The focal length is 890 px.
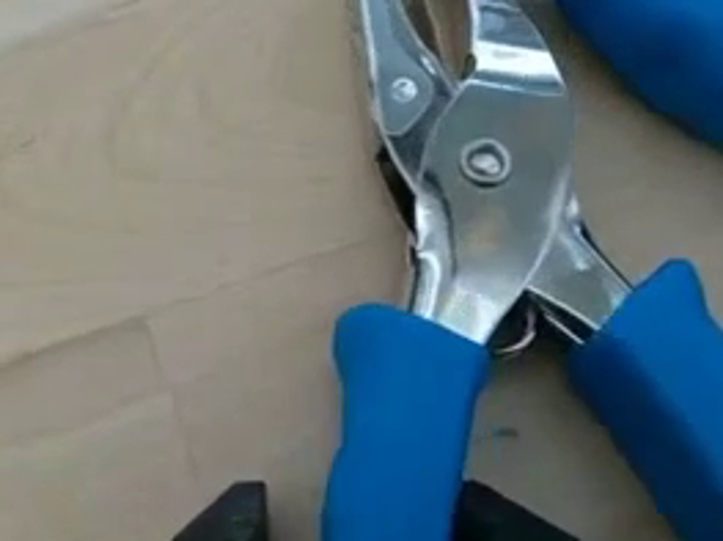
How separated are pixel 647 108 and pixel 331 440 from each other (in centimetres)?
6.1

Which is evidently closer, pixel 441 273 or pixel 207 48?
pixel 441 273

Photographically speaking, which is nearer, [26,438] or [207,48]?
[26,438]

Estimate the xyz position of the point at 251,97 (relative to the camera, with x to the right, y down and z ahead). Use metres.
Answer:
(-0.015, -0.023, 0.121)

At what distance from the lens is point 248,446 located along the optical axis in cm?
10.5

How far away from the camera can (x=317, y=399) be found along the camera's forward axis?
0.11 meters

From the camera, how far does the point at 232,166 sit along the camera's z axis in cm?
11.8

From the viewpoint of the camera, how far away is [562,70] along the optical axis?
125mm

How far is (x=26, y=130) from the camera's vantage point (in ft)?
0.39

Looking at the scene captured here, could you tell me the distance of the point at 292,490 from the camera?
0.10 meters

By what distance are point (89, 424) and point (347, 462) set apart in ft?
0.12

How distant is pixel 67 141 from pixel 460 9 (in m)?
0.05

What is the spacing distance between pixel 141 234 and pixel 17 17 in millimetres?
38

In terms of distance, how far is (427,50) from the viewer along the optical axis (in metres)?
0.12

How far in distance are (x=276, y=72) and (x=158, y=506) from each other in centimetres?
6.0

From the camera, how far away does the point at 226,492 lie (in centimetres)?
9.9

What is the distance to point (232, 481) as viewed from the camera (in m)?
0.10

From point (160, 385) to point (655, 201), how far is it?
0.07m

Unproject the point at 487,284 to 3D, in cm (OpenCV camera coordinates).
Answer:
(1.3, 0.2, 9.9)

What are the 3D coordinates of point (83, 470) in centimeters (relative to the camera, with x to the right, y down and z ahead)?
(-3.3, 2.4, 10.2)
